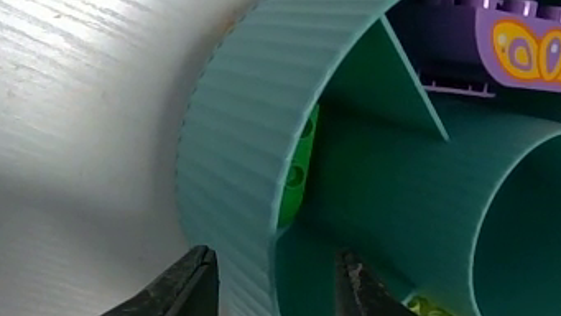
1. To centre the round teal plastic cup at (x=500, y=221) by extending the frame, which side should I extend, right or left?
right
2. Is the round teal plastic cup lost if only the right half of the frame is kept?
no
3. Suppose a haze effect is added that grows stronger toward the top of the picture; which of the purple lego at (x=530, y=45) or the round teal plastic cup looks hazier?
the purple lego
4. If the image is read out row by row starting from the top, is the round teal plastic cup reached after the purple lego at (x=530, y=45)?
yes
